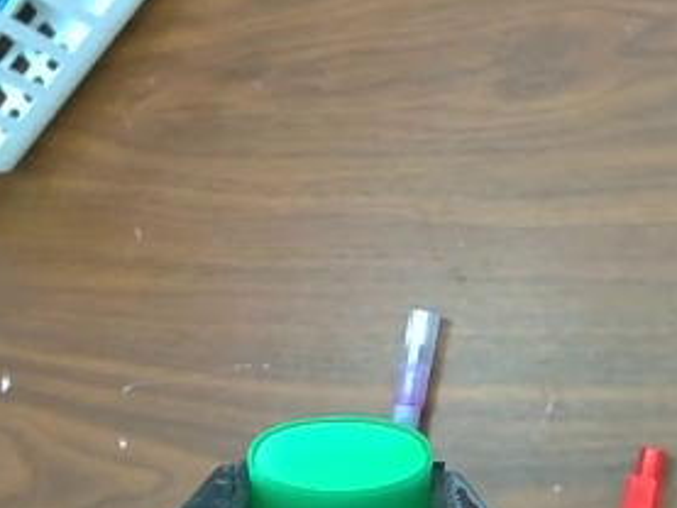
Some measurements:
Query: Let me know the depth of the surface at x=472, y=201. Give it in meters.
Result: 0.397 metres
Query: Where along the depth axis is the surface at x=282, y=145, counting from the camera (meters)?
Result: 0.451 metres
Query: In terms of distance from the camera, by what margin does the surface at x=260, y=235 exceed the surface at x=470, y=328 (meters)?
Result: 0.061 metres
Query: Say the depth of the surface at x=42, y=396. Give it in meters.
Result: 0.483 metres
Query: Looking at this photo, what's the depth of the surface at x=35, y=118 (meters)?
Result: 0.502 metres
